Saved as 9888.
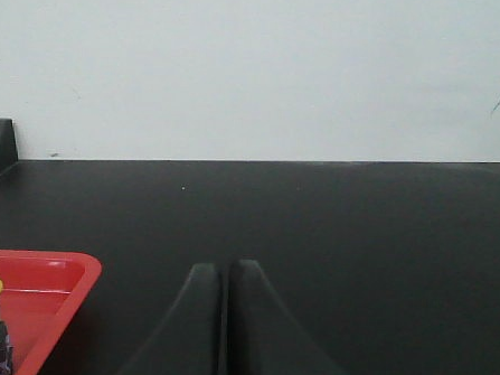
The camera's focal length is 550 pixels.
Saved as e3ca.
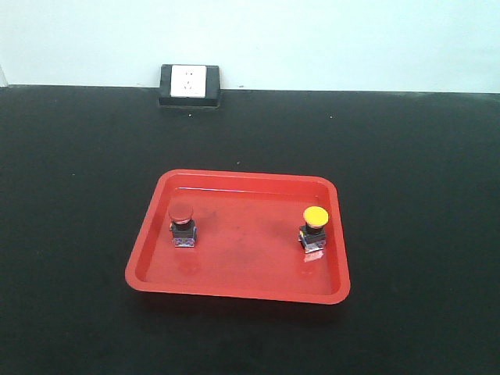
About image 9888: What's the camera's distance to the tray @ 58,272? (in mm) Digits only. 495
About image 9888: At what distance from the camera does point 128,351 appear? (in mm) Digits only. 421
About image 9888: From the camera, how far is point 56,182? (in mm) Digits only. 783
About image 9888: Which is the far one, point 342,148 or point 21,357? point 342,148
